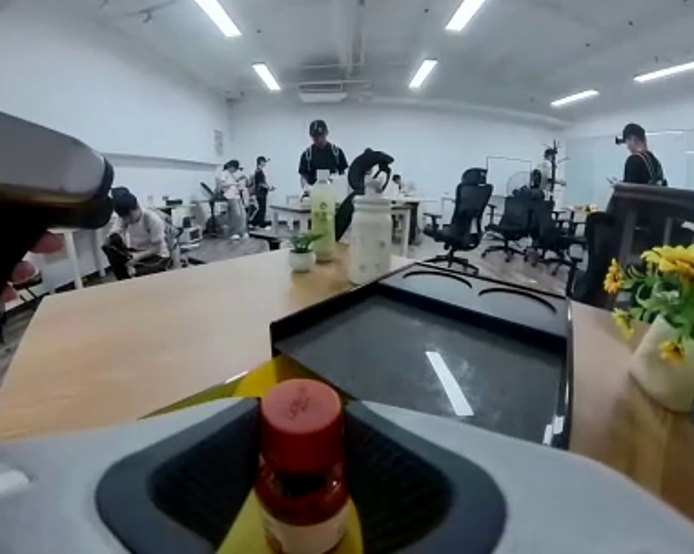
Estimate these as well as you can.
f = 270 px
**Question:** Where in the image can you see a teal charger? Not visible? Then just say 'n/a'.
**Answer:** n/a

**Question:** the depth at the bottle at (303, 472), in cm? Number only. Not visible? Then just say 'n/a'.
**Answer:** 9

